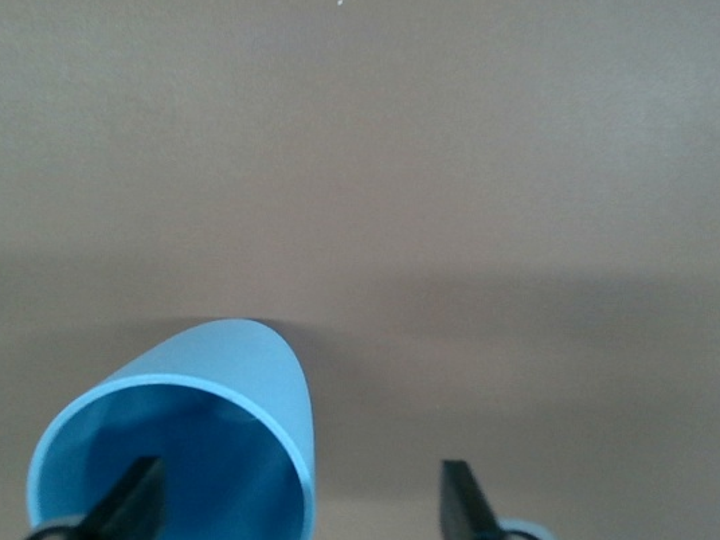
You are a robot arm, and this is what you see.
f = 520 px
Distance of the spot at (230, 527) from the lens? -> around 17.6 cm
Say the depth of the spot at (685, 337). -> around 24.5 cm
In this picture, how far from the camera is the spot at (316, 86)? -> around 21.9 cm
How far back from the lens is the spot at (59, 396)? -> around 23.6 cm
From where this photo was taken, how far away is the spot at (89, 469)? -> around 15.7 cm
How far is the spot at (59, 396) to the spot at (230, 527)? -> around 11.7 cm
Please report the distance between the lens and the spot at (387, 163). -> around 22.5 cm
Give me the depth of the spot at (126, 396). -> around 18.2 cm
